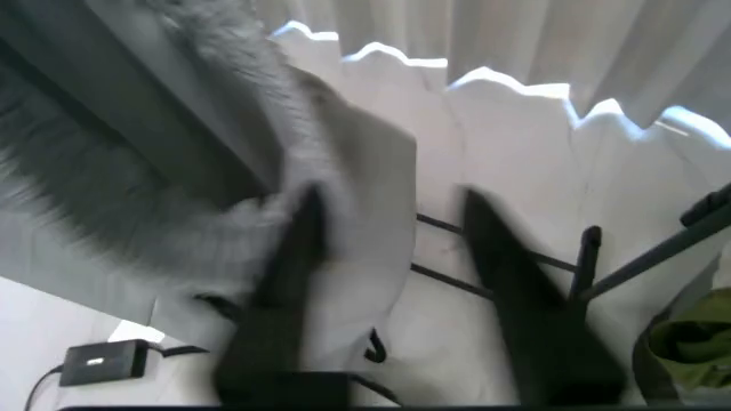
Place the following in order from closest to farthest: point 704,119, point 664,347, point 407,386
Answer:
point 664,347 < point 407,386 < point 704,119

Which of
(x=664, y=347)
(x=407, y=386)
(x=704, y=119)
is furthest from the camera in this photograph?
(x=704, y=119)

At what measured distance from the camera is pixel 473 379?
868 millimetres

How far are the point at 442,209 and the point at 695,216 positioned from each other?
0.617 meters

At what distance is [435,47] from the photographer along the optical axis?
1.273 meters

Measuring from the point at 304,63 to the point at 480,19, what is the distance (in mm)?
664

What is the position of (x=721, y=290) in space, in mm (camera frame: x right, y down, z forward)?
(476, 114, 481)

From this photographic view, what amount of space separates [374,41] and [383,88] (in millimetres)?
210

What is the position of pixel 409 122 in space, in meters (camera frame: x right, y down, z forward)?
(0.159, -0.273, 1.228)

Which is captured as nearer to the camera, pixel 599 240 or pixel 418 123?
pixel 599 240

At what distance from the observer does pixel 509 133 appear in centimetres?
116.3

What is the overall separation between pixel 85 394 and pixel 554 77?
163.1 cm

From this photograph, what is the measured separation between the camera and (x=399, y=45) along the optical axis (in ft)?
4.388

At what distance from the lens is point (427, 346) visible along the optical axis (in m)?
0.915

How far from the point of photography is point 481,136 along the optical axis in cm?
117.1

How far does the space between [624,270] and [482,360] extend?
1.261ft

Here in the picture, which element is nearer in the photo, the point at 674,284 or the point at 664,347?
the point at 664,347

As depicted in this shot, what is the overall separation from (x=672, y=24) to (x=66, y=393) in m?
1.792

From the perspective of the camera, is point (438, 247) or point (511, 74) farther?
point (511, 74)

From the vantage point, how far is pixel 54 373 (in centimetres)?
100.5

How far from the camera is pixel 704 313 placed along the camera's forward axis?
48.0 centimetres

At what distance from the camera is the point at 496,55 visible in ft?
3.927

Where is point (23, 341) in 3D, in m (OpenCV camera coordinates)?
(-0.983, 0.400, 1.063)
